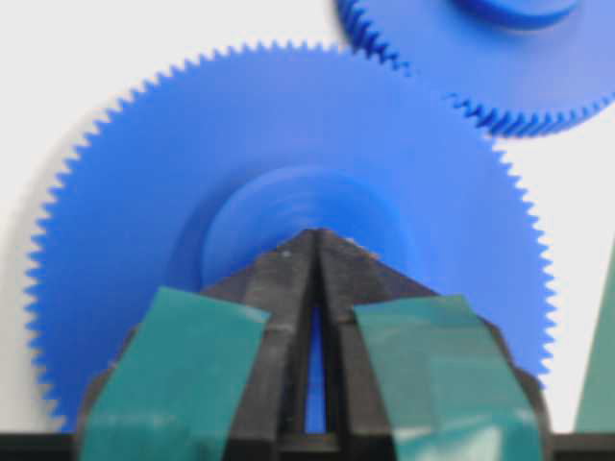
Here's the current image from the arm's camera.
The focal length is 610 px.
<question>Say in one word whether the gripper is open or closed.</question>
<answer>Closed</answer>
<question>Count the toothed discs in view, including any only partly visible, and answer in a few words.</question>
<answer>Two toothed discs</answer>
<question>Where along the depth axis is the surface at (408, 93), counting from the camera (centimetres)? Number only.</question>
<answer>16.9</answer>
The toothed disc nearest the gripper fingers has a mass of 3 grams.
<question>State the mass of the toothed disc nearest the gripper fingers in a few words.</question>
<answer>3 grams</answer>
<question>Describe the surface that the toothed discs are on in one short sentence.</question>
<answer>They are on a plain, whitish surface.</answer>
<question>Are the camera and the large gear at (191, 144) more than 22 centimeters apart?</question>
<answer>no</answer>
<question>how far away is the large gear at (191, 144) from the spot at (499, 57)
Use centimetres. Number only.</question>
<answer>8.7</answer>
